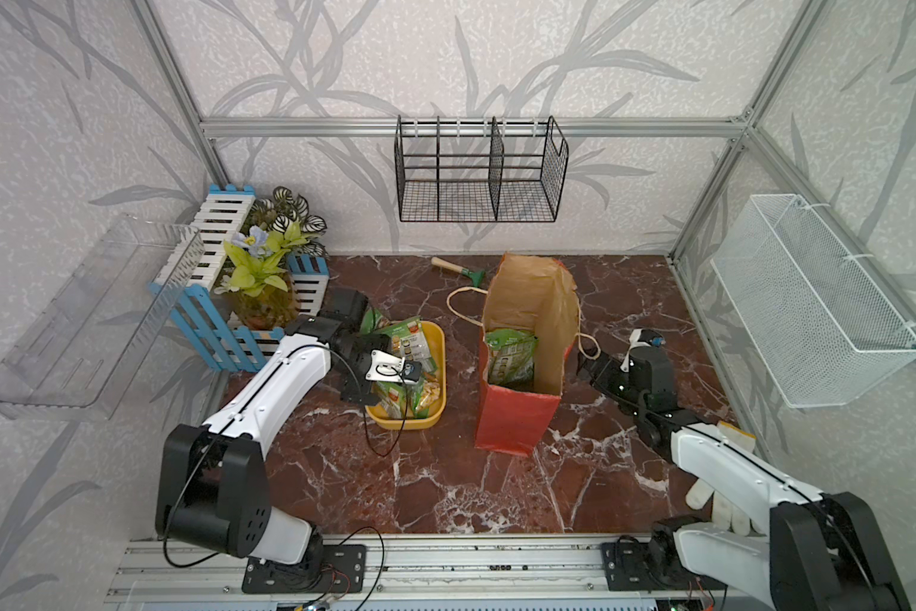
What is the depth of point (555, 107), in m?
0.96
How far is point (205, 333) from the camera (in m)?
0.89
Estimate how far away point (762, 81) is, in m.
0.90
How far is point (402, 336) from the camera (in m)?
0.99
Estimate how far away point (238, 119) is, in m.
0.95
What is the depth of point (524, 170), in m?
1.08
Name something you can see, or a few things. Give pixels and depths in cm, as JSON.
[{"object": "potted artificial plant", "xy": [261, 278], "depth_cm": 85.1}]
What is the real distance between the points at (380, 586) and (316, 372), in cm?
41.9
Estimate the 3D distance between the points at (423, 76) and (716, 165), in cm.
72.6
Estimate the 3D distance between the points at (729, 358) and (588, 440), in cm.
44.7
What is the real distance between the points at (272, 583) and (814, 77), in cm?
132.4
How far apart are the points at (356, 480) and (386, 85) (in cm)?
79.9
